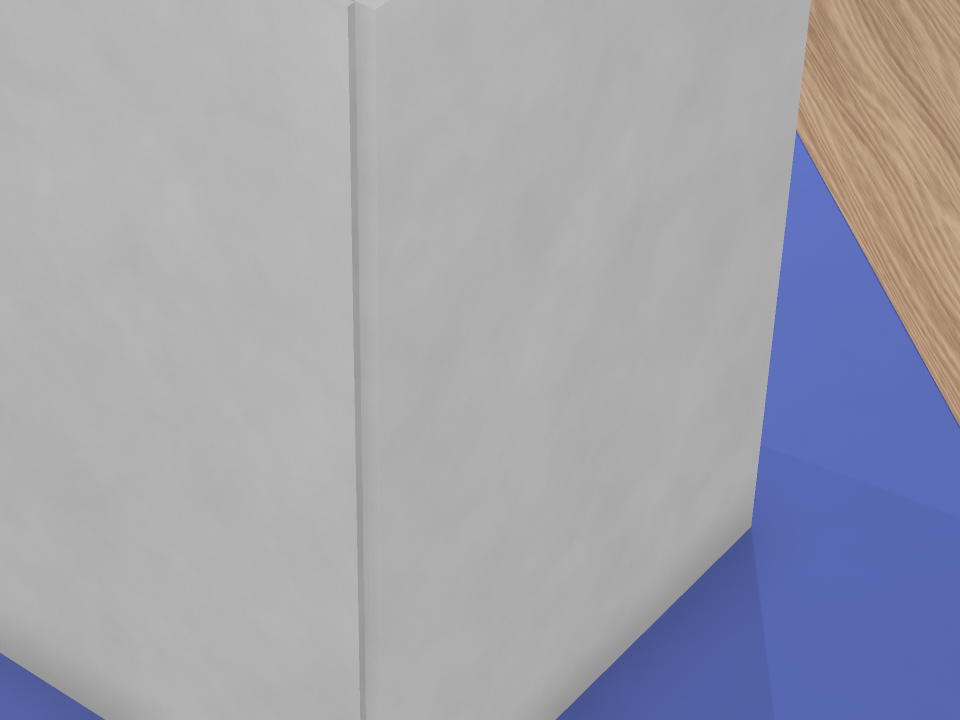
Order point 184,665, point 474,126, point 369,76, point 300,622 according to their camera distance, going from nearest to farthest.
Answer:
point 369,76, point 474,126, point 300,622, point 184,665

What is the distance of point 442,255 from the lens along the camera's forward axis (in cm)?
94.8

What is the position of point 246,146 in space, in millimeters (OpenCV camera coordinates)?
(-81, -74, 921)

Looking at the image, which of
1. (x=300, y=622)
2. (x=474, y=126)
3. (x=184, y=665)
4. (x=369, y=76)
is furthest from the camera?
(x=184, y=665)

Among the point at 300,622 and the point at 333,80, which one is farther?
the point at 300,622

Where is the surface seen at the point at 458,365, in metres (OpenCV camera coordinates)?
(-0.008, 0.002, 0.992)

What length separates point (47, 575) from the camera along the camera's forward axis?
1.17 metres

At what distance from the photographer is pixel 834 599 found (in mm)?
1269

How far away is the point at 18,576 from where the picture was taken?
46.60 inches

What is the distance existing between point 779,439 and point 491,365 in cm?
37.5

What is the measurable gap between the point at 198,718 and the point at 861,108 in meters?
2.11

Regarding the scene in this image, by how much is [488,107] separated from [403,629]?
22.8cm

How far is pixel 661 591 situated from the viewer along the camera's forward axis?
1.25m

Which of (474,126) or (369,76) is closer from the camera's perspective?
(369,76)

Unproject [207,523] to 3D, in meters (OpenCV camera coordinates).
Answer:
(-0.109, 0.065, 1.062)

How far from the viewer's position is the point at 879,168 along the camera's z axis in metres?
3.03

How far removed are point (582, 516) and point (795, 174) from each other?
0.45 metres

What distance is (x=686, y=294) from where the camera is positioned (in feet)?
3.71

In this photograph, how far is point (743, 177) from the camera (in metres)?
1.13

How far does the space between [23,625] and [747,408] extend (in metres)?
0.35

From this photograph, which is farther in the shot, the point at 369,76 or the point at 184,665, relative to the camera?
the point at 184,665

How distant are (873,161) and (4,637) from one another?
77.66 inches

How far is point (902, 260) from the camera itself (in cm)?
290.3
